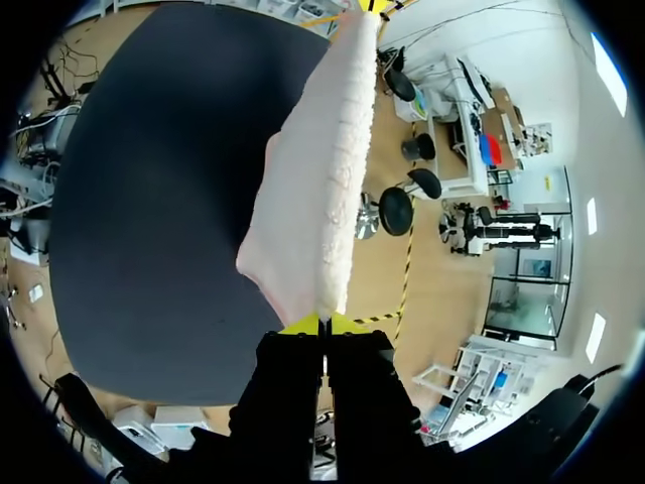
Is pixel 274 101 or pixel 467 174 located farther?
pixel 467 174

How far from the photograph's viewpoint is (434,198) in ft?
3.837

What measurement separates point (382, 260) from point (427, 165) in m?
1.109

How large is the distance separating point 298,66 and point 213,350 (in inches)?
30.63

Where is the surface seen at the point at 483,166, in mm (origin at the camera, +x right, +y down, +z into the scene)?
(1275, -595, 1319)

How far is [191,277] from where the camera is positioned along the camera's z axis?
363mm

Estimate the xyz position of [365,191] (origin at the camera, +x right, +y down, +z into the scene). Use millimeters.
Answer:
(279, -357, 1517)

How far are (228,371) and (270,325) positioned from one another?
16.5 cm

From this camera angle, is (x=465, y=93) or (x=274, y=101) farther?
(x=465, y=93)

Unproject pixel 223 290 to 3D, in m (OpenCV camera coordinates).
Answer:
(-0.218, 0.107, 0.398)

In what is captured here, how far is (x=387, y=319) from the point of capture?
1.677 metres

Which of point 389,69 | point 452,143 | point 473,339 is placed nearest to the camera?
point 389,69

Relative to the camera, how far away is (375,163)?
1568 mm

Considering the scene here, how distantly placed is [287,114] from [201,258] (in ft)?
1.297

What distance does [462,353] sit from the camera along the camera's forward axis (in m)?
2.629

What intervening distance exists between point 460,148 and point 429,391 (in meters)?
3.406

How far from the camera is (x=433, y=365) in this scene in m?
2.172

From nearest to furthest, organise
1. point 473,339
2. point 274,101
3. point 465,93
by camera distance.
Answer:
point 274,101, point 465,93, point 473,339

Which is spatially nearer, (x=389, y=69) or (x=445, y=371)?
(x=389, y=69)

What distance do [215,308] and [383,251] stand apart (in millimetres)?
1413

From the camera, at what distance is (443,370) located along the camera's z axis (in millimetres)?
2041

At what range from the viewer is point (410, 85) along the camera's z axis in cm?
119.9

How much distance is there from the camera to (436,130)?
2122 millimetres
